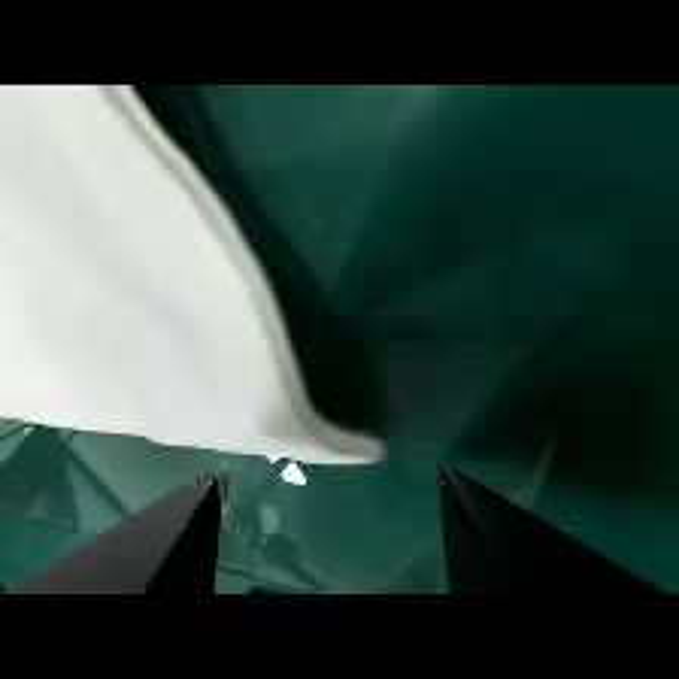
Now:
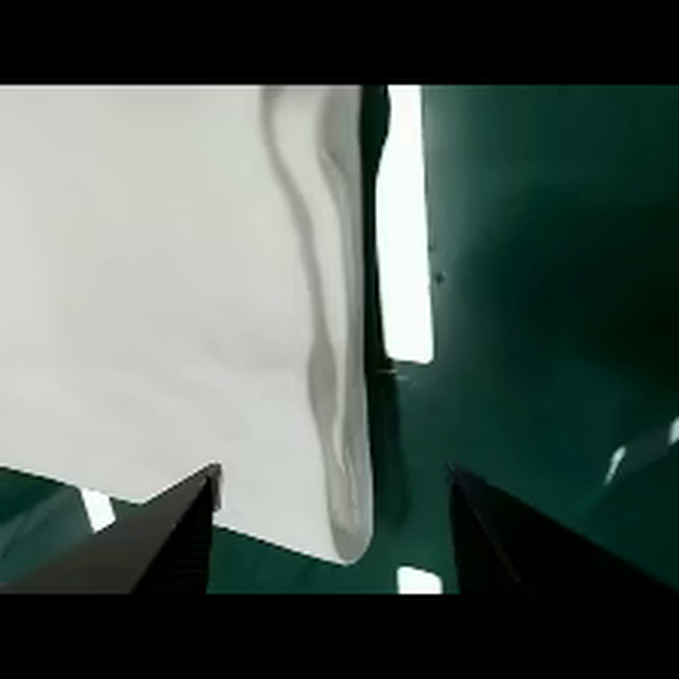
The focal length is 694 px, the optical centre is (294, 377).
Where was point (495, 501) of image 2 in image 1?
on the gripper
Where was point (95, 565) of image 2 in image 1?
on the gripper
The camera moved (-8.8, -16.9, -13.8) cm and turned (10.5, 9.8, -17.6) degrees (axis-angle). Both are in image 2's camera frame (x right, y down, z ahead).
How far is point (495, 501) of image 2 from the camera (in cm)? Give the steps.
Same point in image 1: it moves with the camera, so can't triangulate
Depth ≈ 16.6 cm
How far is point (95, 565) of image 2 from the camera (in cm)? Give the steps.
Same point in image 1: it moves with the camera, so can't triangulate
Depth ≈ 13.6 cm
